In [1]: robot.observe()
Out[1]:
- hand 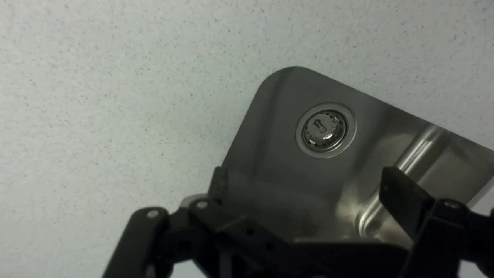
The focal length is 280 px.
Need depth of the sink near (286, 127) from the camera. 52.0 cm
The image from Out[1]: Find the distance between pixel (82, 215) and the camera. 37.5 cm
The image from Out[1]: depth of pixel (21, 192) 35.2 cm
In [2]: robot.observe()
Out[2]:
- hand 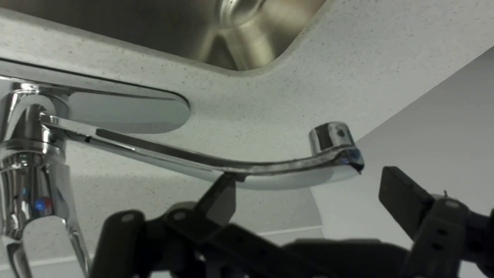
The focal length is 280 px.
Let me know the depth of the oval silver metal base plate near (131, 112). 26.5 cm
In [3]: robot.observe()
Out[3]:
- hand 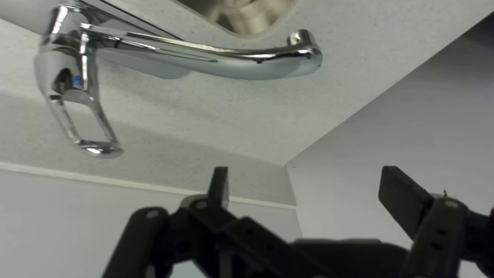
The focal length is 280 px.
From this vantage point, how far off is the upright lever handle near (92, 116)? 24.1 cm
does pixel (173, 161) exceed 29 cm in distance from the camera Yes
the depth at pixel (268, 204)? 53.4 cm
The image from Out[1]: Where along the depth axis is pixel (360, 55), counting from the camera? 30.7 cm
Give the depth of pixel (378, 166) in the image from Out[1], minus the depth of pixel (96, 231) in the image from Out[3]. 24.4 cm
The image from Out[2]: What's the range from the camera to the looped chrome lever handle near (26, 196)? 17.7 cm
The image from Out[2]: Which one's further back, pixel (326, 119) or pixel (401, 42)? Pixel (326, 119)
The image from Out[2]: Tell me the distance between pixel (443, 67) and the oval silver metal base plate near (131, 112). 37.2 cm
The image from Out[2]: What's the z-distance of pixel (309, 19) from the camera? 26.9 cm
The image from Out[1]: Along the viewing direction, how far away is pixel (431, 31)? 30.1 cm
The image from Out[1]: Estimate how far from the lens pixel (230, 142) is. 34.5 cm
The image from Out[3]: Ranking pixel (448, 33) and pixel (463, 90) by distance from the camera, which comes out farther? Pixel (463, 90)
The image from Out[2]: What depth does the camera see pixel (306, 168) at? 14.2 cm
